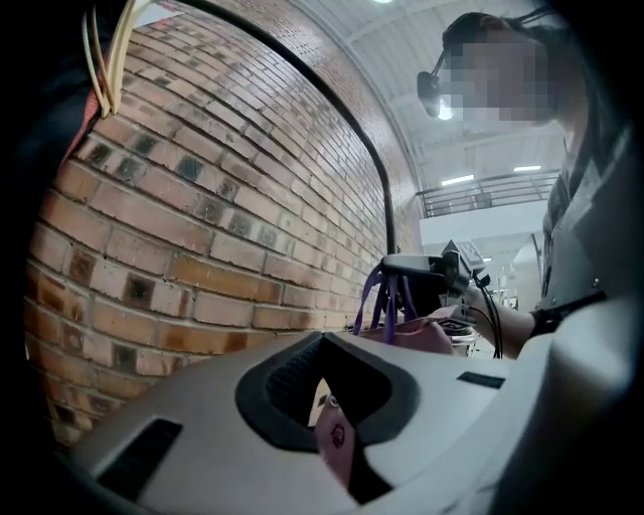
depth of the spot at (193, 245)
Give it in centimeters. 24.8 centimeters
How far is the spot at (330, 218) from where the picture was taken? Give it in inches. 22.8 inches
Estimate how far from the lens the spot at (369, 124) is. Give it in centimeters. 125.1 centimeters
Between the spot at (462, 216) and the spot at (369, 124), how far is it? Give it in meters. 3.227 meters
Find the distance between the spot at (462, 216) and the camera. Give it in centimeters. 279.0 centimeters
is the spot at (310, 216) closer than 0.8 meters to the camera Yes
